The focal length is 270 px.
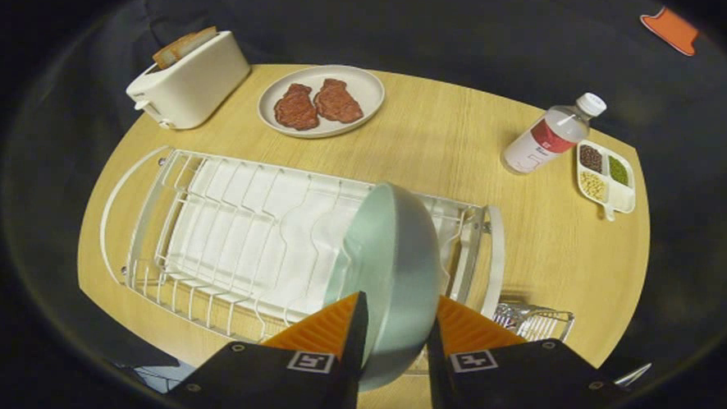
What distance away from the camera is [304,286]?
0.309 meters

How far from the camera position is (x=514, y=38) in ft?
0.966

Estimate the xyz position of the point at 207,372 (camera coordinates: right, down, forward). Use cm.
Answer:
(-5.3, 6.2, 5.9)

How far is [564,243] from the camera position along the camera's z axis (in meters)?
0.318

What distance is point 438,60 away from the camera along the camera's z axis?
398 millimetres

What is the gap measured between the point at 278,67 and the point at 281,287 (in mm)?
426

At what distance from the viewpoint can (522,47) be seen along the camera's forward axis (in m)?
0.304

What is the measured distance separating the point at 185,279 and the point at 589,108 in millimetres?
550

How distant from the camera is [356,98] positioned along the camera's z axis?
0.386 m

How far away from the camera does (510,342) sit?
3.13 inches

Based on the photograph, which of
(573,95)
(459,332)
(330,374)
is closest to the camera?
(330,374)

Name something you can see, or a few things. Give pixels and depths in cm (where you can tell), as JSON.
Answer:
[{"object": "pale green plate", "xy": [391, 267]}, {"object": "rack", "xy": [223, 242], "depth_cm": 32.7}]

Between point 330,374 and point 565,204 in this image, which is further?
point 565,204

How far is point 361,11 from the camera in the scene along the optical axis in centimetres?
33.3

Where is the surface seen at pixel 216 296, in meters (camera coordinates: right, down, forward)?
(-0.202, 0.140, 0.306)

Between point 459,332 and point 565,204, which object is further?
point 565,204

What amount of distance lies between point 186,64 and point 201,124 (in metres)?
0.141

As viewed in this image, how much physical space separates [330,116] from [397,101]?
0.110 metres
